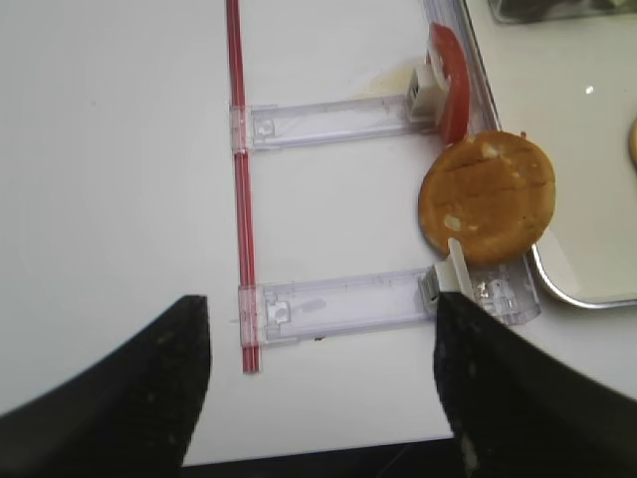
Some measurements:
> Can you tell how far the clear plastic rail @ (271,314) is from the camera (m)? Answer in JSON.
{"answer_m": 0.319}
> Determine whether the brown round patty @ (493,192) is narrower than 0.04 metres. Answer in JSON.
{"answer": false}
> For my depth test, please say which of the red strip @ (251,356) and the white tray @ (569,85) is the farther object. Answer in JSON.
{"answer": "white tray"}
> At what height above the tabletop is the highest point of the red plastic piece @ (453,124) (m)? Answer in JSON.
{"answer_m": 0.062}
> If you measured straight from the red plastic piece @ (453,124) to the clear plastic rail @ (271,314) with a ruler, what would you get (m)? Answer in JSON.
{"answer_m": 0.172}
